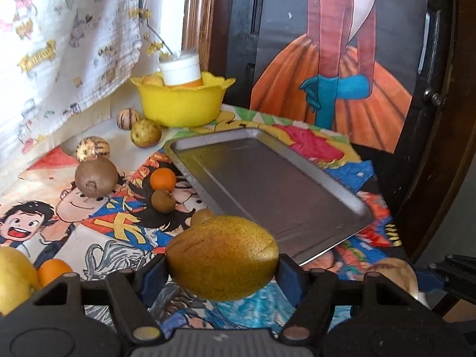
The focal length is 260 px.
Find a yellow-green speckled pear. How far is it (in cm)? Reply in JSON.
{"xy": [221, 261], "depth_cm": 12.3}
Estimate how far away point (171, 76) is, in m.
0.46
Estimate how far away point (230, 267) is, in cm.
12.2
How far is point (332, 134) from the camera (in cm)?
59.4
